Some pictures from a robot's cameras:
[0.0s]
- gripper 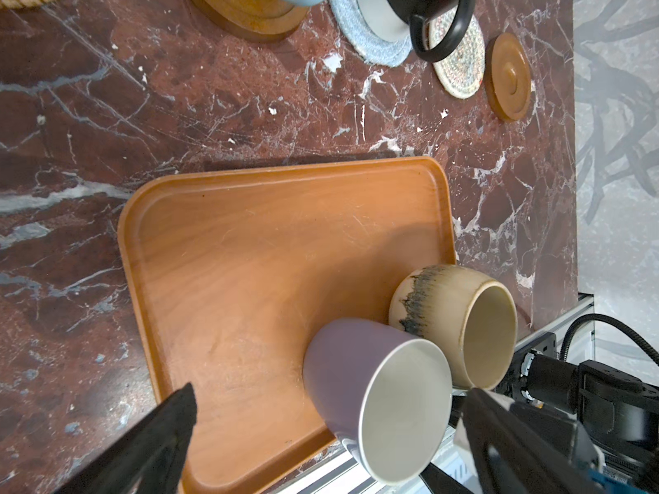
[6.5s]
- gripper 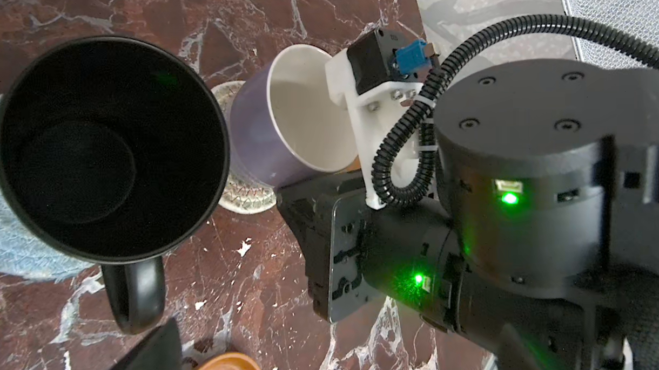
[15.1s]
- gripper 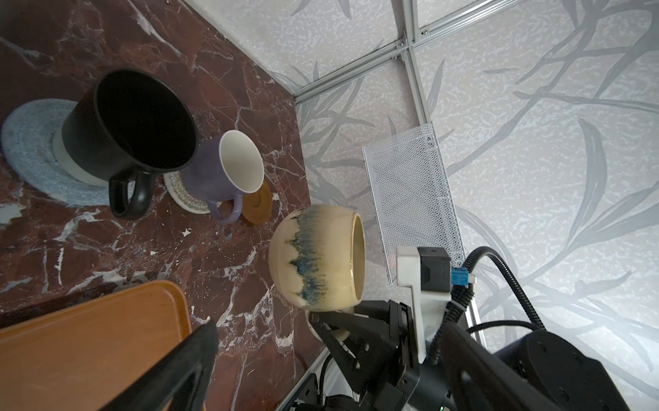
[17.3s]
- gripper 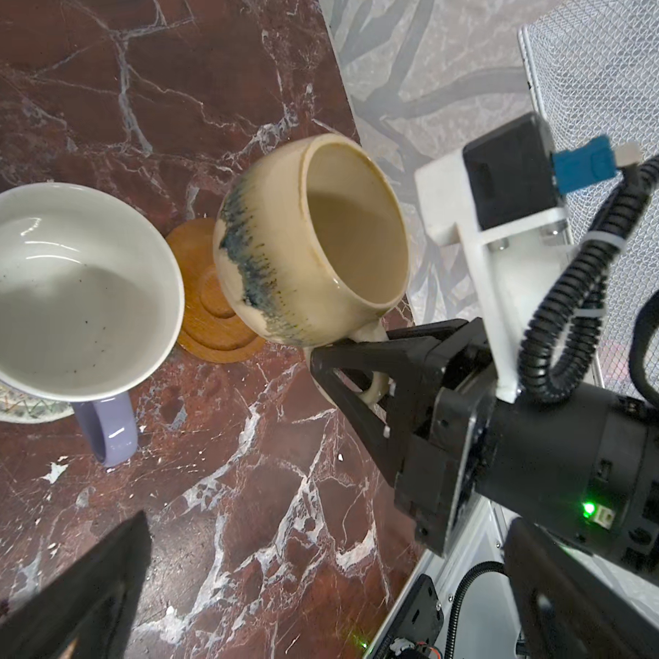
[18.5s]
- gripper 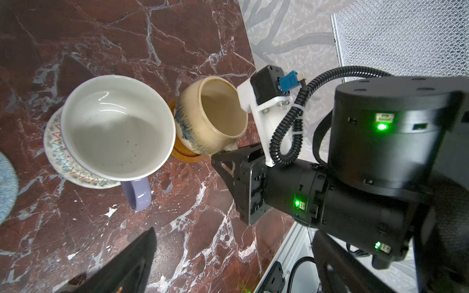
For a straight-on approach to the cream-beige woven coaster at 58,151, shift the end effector 7.3 inches left and 0.2 inches up.
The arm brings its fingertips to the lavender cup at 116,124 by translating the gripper 5.9 inches left, 0.6 inches up and 5.6 inches forward.
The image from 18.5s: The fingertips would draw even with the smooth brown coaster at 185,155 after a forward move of 7.0 inches.
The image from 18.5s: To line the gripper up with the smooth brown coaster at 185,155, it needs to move 3.0 inches left.
